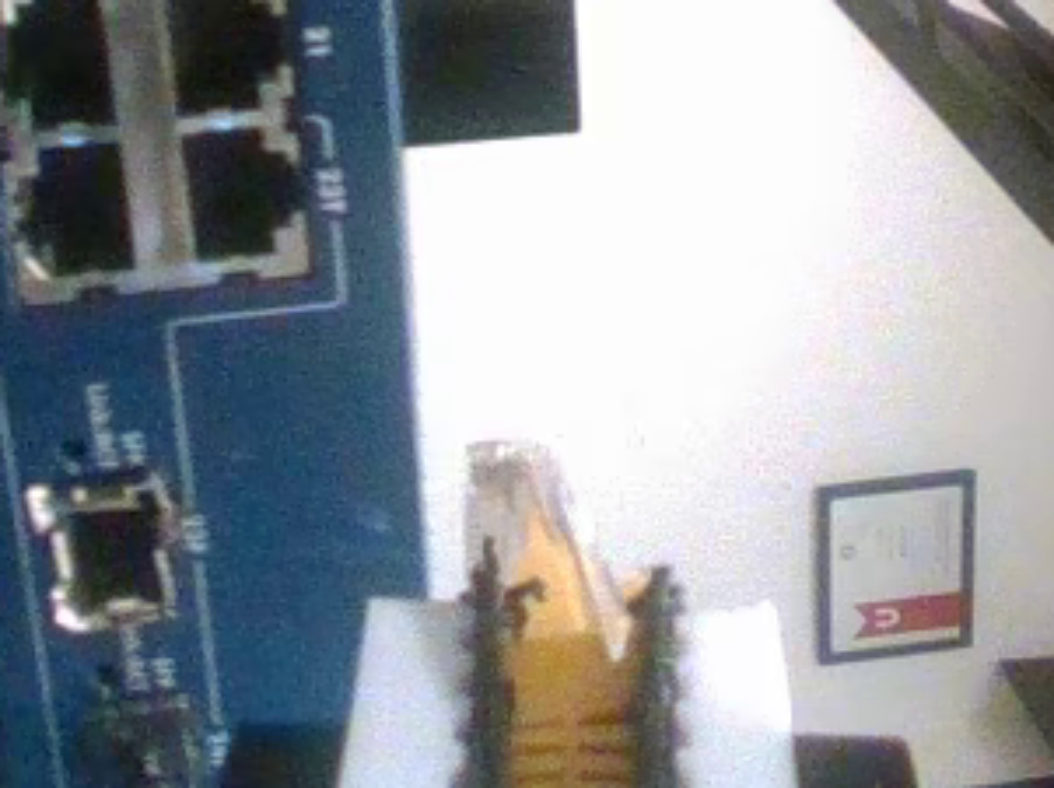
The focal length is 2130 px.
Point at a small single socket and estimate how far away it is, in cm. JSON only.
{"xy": [110, 551], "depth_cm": 20.0}
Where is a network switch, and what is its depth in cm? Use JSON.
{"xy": [236, 478], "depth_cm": 20.0}
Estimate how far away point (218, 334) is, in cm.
19.5
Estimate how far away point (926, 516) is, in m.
4.33
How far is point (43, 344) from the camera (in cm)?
19.2
